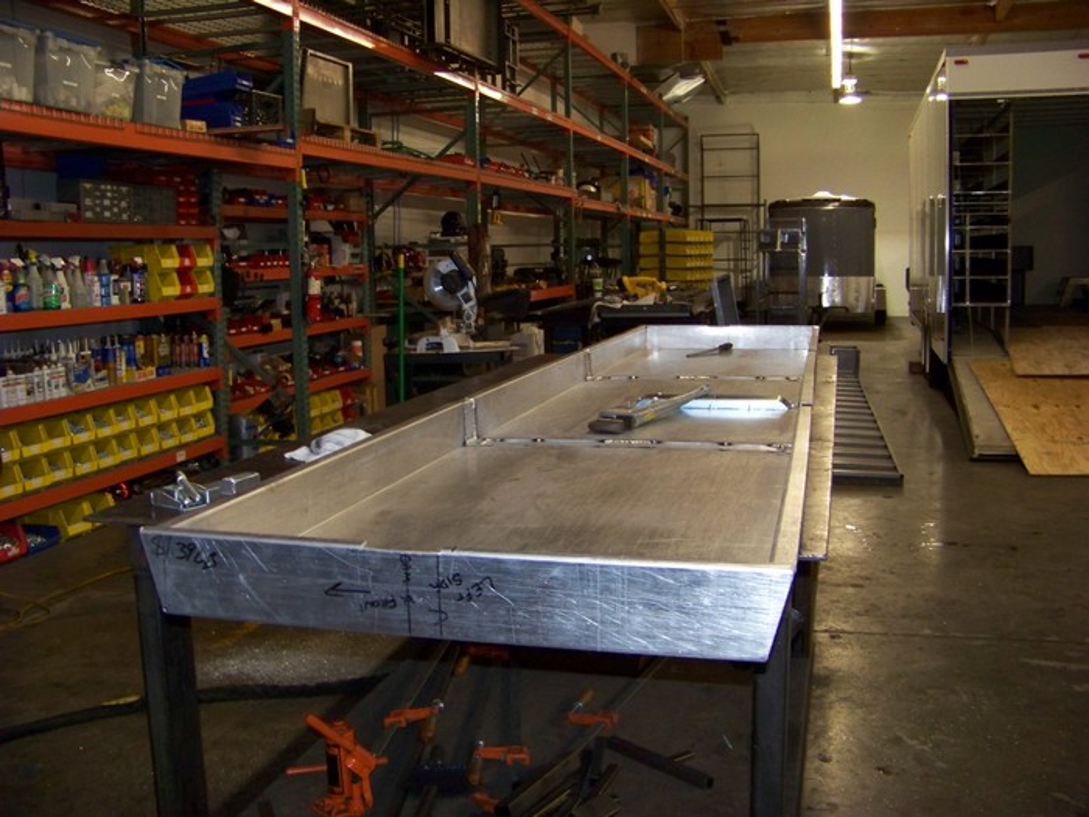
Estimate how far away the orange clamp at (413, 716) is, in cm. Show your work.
Edge pixels: (383, 721), (443, 708)
Physical span parallel to the image plane ≈ 19.2 cm
Span in the image = √((443 − 383)² + (721 − 708)²) = 61 px
Focal length ≈ 1130 px
Distance from the camera = focal length × physical span ÷ span in the image = 1130 × 19.2 ÷ 61 = 355.7 cm
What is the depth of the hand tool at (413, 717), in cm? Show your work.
Edge pixels: (384, 720), (437, 720)
Physical span parallel to the image plane ≈ 16.5 cm
Span in the image = 437 − 384 = 53 px
Distance from the camera = focal length × physical span ÷ span in the image = 1130 × 16.5 ÷ 53 = 351.8 cm
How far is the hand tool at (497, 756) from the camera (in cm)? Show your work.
Edge pixels: (468, 775), (529, 752)
Physical span parallel to the image plane ≈ 18.9 cm
Span in the image = √((529 − 468)² + (775 − 752)²) = 65 px
Distance from the camera = focal length × physical span ÷ span in the image = 1130 × 18.9 ÷ 65 = 328.6 cm
